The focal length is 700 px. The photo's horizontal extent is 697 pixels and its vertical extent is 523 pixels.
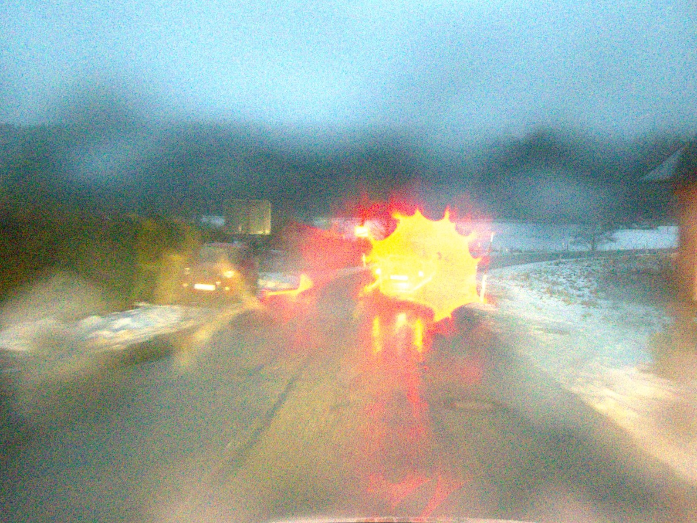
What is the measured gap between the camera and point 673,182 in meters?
8.57

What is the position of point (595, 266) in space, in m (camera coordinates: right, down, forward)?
(14.28, 0.31, 40.23)

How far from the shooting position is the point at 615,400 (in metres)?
7.42

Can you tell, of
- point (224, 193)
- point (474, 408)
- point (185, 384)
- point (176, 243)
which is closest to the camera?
point (474, 408)

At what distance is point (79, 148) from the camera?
58.6m

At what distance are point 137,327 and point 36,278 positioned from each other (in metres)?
1.84

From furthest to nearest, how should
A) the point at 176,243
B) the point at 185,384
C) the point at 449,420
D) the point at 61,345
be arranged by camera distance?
the point at 176,243 > the point at 61,345 > the point at 185,384 > the point at 449,420

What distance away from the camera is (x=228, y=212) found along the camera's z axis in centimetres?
2766

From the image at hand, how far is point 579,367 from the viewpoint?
407 inches

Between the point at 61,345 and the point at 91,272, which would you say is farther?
the point at 91,272

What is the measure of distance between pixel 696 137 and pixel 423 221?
66385mm

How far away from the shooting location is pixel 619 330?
1677 centimetres

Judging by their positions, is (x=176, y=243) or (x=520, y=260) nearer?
(x=176, y=243)

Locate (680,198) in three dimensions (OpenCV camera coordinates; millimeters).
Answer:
(4022, -733, 8381)

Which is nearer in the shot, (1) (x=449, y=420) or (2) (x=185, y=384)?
(1) (x=449, y=420)

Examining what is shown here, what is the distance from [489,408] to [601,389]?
1772 millimetres

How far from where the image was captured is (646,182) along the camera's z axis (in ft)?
27.9

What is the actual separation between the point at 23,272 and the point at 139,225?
541 cm

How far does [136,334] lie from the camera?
11.8m

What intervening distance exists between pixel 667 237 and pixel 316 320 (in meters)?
8.79

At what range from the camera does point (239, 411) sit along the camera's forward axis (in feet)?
22.4

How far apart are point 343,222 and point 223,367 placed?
4004cm

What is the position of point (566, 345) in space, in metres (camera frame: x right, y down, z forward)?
(4.07, 1.49, 12.99)
